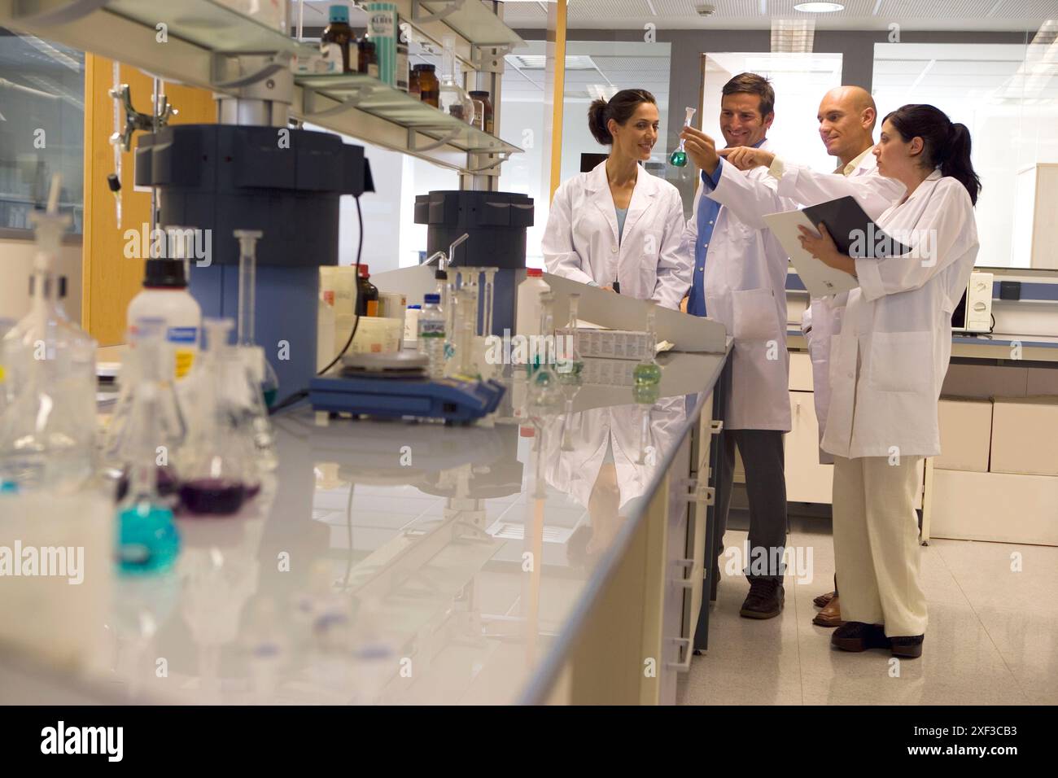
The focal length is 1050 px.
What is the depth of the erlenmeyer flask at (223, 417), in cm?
96.3
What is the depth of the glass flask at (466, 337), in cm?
198.9
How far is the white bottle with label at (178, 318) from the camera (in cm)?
117.4
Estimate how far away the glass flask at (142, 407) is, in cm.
93.8
